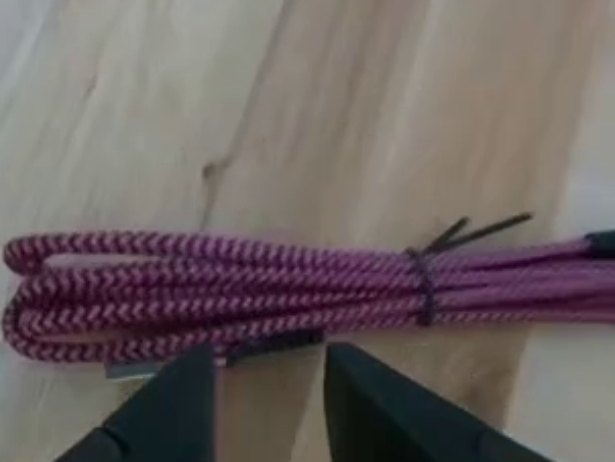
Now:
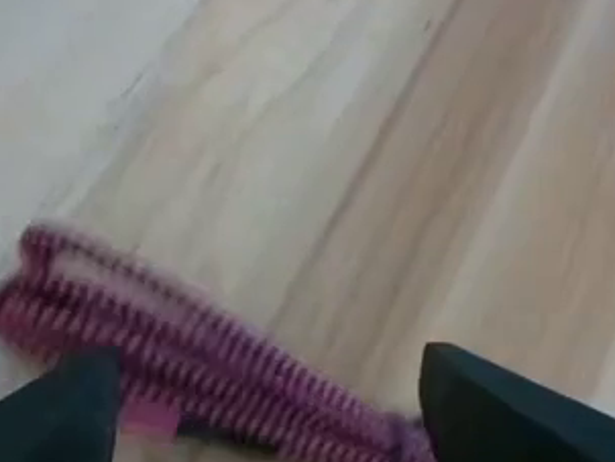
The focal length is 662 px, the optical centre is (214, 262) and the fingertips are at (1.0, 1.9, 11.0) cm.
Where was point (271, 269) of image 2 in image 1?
[217, 113]
